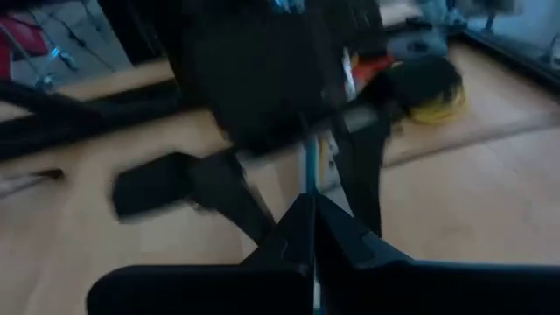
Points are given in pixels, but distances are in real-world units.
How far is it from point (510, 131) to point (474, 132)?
0.029 meters

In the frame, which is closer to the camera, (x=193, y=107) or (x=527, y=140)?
(x=527, y=140)

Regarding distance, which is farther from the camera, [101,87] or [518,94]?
[101,87]

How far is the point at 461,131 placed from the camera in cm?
25.9

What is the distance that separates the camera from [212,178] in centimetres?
14.2

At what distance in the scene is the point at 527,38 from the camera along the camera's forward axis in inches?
12.63

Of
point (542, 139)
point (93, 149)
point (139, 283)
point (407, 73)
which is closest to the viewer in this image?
point (139, 283)

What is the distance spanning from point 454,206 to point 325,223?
17.7 centimetres

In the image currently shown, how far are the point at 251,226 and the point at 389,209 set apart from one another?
0.122m

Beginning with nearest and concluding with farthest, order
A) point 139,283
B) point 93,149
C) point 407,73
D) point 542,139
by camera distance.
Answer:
point 139,283 → point 407,73 → point 542,139 → point 93,149

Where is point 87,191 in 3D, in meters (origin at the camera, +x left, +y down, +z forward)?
(0.198, 0.032, 0.285)

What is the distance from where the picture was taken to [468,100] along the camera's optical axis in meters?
0.285

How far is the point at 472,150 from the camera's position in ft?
0.796

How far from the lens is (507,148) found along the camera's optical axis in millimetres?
238

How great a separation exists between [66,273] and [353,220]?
252 mm

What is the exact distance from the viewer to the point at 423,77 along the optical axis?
0.452ft

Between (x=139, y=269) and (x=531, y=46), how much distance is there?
42.5 cm

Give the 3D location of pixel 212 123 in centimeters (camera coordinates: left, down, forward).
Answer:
(8.1, -4.0, 32.5)

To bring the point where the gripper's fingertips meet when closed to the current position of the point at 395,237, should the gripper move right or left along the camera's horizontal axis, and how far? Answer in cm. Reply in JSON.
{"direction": "right", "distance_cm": 7.0}

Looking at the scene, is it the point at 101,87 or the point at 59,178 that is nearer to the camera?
the point at 59,178

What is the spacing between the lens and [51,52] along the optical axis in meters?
2.243

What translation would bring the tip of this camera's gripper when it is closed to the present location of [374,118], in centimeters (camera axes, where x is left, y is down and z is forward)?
(-3.7, -4.0, 3.8)

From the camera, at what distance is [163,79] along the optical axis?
1.275 ft

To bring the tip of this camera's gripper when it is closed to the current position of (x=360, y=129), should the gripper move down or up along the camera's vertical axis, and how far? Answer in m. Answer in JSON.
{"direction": "up", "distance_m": 0.034}

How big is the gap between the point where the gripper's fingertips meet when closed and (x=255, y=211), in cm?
4.4

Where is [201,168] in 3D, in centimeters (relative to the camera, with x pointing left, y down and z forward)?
(4.1, 0.5, 14.2)

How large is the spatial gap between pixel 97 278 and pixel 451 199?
280 mm
